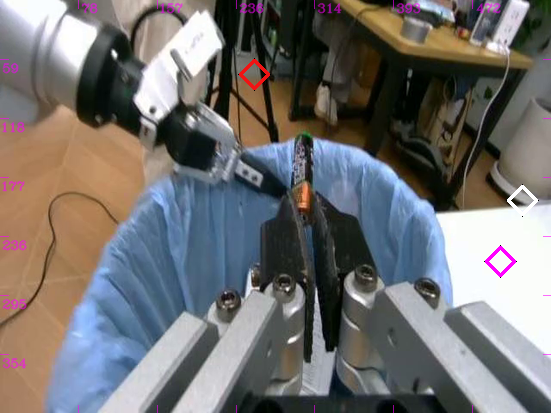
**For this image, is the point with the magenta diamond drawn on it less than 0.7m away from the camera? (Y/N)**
Y

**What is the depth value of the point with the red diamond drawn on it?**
Relative to the camera, the point with the red diamond drawn on it sits at a depth of 2.51m.

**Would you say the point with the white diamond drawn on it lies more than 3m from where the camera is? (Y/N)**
N

